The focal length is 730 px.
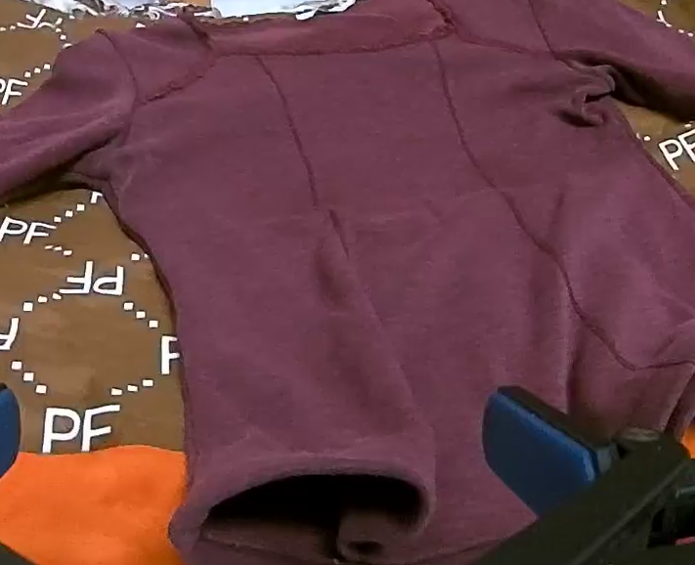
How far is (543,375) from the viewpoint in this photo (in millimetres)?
310

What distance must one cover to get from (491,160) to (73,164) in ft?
0.91

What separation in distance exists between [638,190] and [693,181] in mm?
60

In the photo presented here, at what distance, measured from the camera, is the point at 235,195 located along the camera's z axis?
1.412ft

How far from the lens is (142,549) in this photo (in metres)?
0.24

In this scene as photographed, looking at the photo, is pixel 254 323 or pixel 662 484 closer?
pixel 662 484

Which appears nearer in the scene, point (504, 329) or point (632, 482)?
point (632, 482)

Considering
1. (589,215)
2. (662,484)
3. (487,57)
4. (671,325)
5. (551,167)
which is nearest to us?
(662,484)

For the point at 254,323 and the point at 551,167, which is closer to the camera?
the point at 254,323

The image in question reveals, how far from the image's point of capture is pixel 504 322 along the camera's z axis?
0.34 meters

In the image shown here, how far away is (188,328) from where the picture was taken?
0.34 m

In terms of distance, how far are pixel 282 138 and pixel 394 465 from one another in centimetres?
32.0

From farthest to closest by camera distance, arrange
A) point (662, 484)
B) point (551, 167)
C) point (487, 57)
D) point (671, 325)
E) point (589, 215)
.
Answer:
1. point (487, 57)
2. point (551, 167)
3. point (589, 215)
4. point (671, 325)
5. point (662, 484)

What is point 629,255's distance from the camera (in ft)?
1.21

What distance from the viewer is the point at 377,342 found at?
0.33 metres

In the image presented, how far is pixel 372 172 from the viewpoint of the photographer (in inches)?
18.43

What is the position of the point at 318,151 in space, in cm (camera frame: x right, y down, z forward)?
(-1.9, -8.9, 48.5)

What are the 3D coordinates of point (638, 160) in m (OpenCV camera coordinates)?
(0.198, -0.077, 0.456)

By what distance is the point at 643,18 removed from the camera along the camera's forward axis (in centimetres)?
54.9

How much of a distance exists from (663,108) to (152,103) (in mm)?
381

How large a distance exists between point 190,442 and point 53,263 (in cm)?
15.4

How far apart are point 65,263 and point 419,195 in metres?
0.21

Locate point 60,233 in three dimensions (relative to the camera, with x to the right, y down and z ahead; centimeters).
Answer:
(-17.0, -2.8, 40.7)
